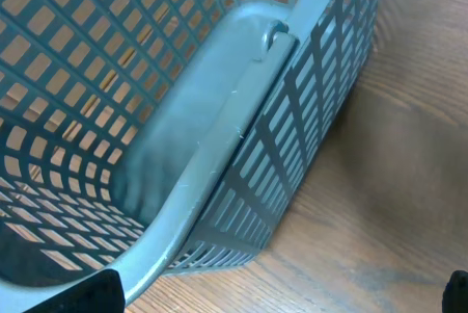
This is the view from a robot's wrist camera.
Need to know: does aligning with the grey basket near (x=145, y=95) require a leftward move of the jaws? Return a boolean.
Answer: True
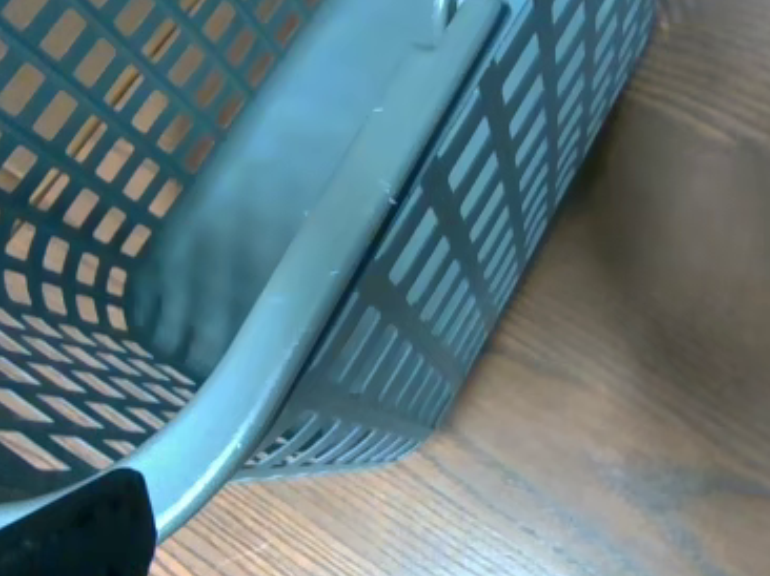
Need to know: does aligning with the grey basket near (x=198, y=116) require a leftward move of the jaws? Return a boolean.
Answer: True
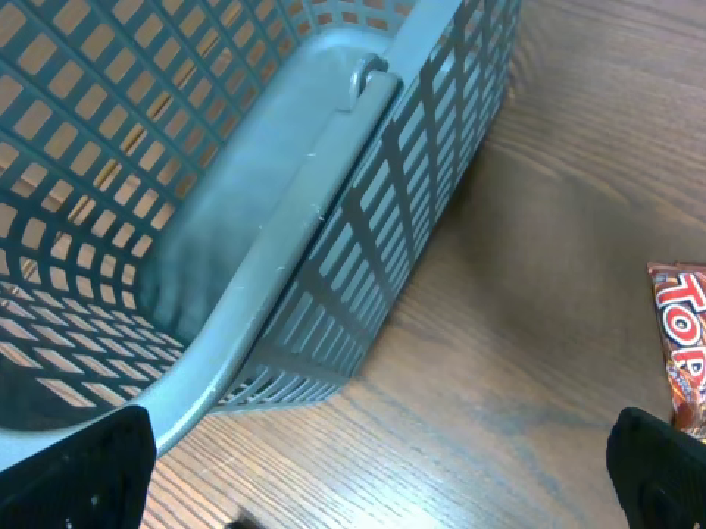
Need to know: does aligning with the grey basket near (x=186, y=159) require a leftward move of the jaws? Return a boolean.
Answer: True
